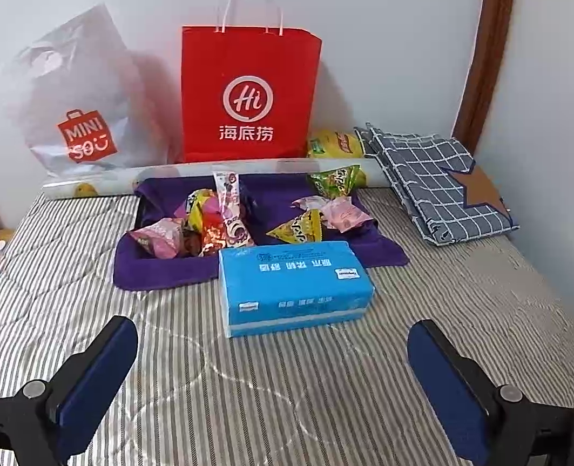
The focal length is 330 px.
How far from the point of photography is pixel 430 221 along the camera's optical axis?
1.666 ft

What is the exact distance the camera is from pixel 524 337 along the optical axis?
36.2 cm

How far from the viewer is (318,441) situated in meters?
0.254

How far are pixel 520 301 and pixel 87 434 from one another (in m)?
0.553

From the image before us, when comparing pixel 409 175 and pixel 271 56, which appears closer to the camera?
pixel 271 56

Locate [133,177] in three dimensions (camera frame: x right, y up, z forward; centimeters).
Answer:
(-25.6, 9.2, 50.7)

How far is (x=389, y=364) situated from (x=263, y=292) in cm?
15.7

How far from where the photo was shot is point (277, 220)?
1.672ft

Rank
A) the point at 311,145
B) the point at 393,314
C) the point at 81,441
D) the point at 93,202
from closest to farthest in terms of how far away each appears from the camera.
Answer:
the point at 81,441 → the point at 393,314 → the point at 93,202 → the point at 311,145

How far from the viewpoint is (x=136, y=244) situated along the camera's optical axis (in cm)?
38.0

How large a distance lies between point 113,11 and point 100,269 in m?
0.467

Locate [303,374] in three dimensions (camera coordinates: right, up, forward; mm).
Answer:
(17, -141, 311)

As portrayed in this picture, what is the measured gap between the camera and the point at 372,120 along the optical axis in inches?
28.67

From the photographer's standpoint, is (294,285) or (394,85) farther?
(394,85)

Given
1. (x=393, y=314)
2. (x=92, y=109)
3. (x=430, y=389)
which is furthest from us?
(x=92, y=109)

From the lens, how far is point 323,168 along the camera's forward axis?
59.4 cm

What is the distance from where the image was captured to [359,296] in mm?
343

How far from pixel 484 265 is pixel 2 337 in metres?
0.699

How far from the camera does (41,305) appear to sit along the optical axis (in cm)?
32.2

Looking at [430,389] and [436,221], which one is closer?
[430,389]

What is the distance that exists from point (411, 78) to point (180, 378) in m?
0.745

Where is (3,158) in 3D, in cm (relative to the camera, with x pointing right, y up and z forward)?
(-65.8, 17.2, 55.1)

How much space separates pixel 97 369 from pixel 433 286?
443 mm
